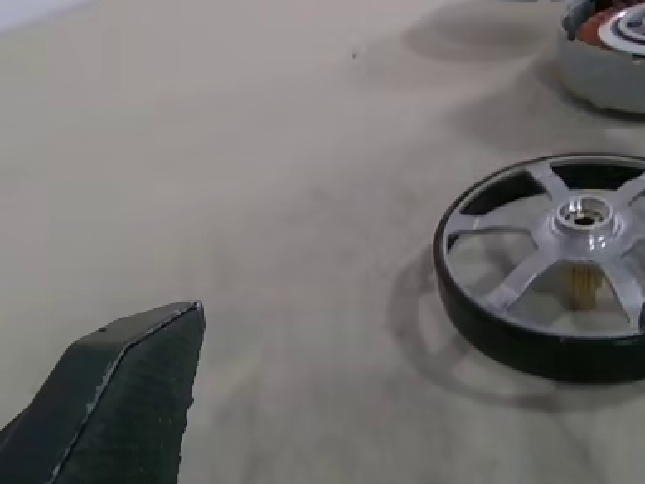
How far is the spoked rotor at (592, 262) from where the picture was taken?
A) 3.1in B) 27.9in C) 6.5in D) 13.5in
C) 6.5in
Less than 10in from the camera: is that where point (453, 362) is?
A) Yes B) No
A) Yes
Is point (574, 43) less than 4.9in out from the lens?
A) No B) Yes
A) No
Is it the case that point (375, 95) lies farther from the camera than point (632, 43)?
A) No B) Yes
B) Yes
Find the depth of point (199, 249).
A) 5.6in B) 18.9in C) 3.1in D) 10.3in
D) 10.3in
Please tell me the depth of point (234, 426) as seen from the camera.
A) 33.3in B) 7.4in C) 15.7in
B) 7.4in
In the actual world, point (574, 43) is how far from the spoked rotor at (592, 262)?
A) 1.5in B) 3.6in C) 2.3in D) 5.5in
D) 5.5in
